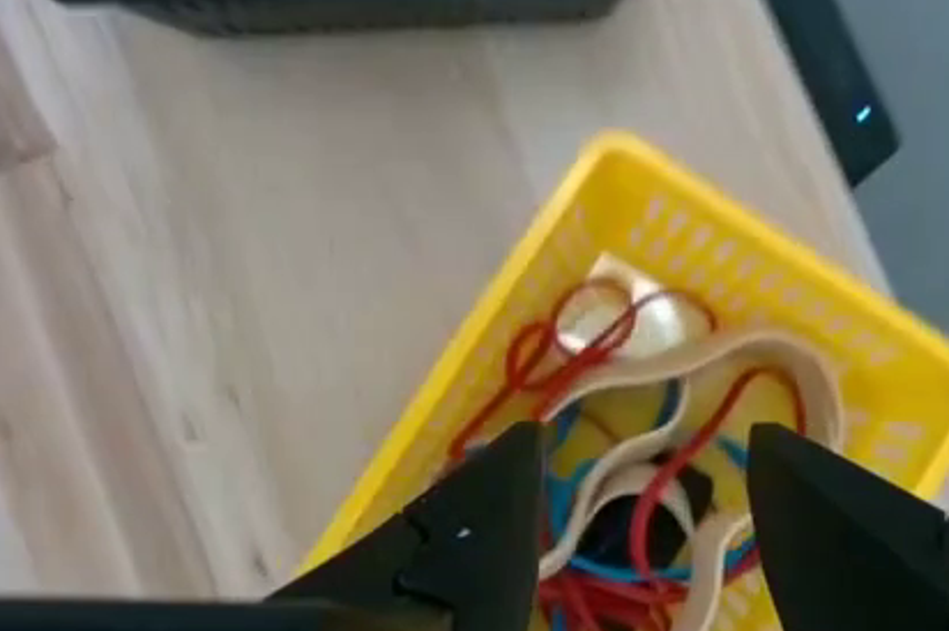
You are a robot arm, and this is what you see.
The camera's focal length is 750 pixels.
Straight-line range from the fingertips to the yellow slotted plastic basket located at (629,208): 104 millimeters.
